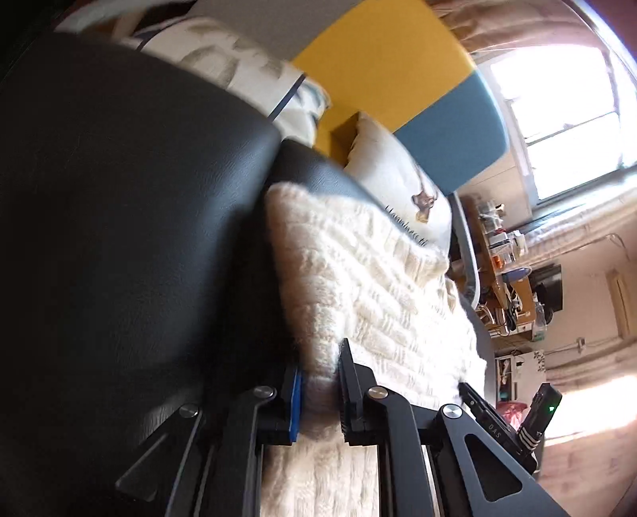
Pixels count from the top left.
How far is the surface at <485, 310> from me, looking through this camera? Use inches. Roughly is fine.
The depth is 45 inches.

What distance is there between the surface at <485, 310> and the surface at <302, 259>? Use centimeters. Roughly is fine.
About 142 centimeters, straight-line.

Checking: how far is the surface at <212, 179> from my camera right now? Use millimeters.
Somewhere near 141 millimeters.

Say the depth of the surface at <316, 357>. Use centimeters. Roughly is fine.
The surface at <316, 357> sits about 10 centimeters away.

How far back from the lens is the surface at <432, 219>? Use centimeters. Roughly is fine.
69 centimeters or so.

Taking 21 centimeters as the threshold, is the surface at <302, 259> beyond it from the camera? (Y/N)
N

